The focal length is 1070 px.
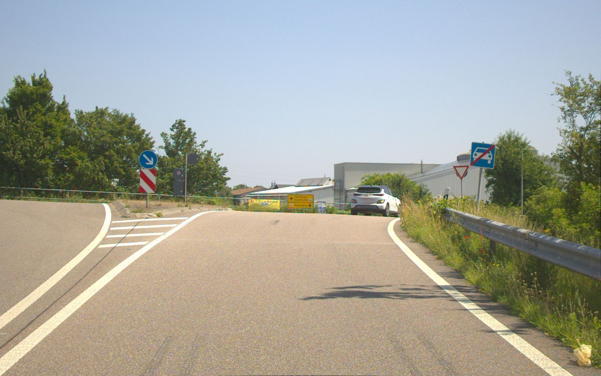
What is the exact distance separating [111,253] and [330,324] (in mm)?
8846

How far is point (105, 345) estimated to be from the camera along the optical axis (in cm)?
915

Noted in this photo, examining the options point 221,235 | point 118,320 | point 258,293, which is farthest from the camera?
point 221,235

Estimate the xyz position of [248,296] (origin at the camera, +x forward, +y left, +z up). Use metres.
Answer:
(12.78, 0.59, -1.33)

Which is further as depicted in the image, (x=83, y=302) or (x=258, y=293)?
(x=258, y=293)

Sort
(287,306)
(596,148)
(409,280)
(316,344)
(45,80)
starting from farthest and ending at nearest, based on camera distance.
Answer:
(45,80) > (596,148) > (409,280) > (287,306) > (316,344)

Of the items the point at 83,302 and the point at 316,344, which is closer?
the point at 316,344

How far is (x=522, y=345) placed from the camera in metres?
9.28

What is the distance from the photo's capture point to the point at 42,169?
72.7m

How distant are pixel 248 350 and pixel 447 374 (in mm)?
1814

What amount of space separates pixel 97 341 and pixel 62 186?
214 ft

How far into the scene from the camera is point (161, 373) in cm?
796

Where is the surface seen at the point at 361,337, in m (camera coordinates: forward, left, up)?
(9.70, -0.57, -1.37)

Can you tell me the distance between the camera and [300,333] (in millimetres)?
9781

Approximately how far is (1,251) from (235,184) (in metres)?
61.1

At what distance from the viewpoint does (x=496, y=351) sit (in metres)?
8.98

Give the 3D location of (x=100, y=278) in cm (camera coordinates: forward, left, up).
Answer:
(1432, 264, -124)

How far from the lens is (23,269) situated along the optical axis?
1541 cm

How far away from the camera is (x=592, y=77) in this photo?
33.8 m

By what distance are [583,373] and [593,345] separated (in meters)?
0.75

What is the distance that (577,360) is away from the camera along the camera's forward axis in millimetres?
8502

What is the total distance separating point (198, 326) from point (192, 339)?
2.39ft
